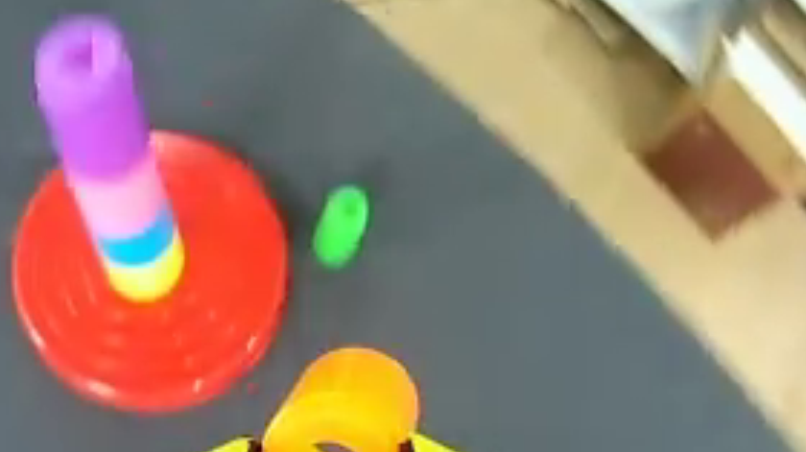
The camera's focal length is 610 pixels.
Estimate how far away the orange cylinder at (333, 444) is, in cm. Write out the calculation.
Physical span ≈ 2.6 cm
Edge pixels: (266, 444), (404, 444)
Span in pixels = 404 - 266 = 138 px
Distance from the camera = focal length · physical span / span in pixels = 610 · 2.6 / 138 = 11.5 cm
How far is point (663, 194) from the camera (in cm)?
135.6
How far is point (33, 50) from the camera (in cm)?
39.8
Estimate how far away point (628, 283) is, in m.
0.42
